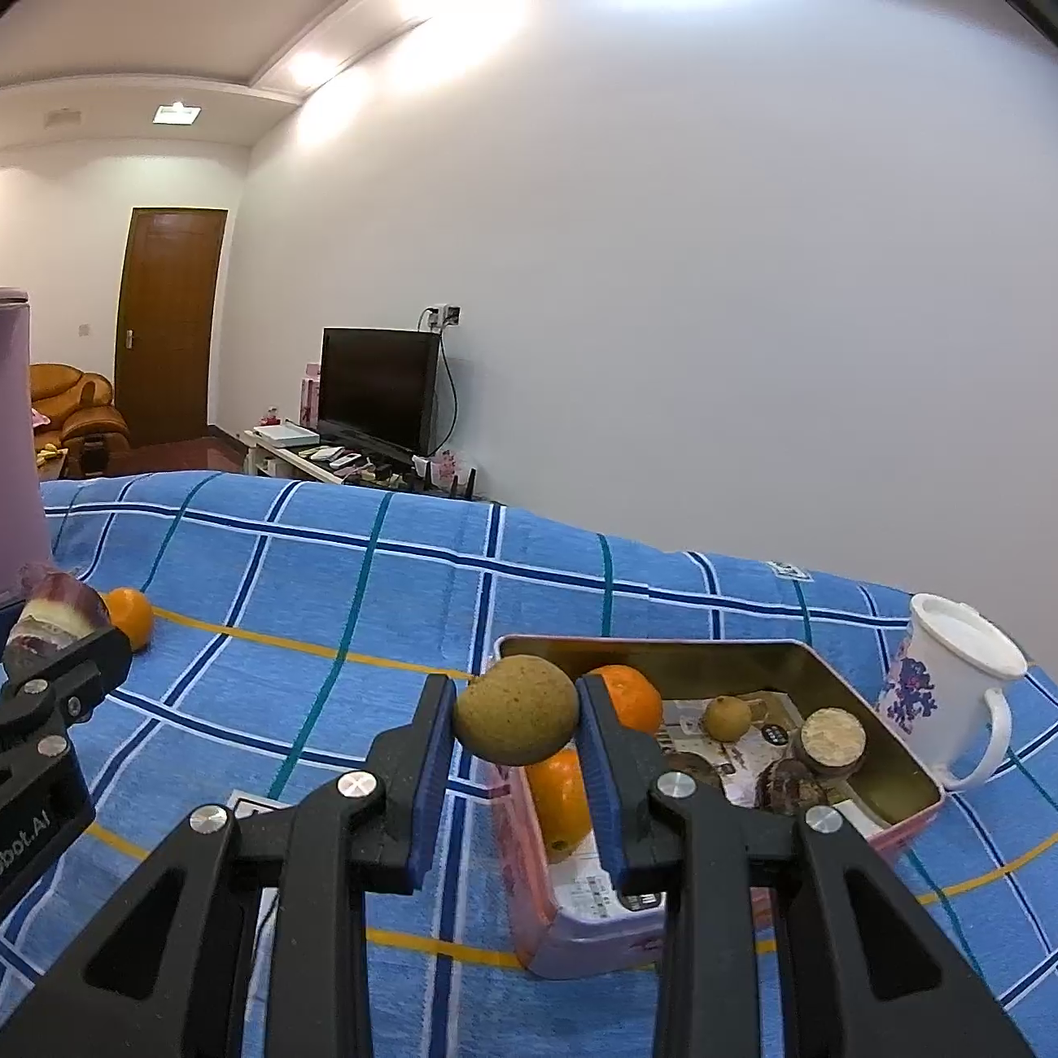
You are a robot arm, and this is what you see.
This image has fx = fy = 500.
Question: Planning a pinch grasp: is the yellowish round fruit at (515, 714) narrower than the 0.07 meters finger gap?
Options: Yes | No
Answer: Yes

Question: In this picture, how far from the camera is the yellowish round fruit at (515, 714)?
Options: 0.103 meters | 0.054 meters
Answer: 0.103 meters

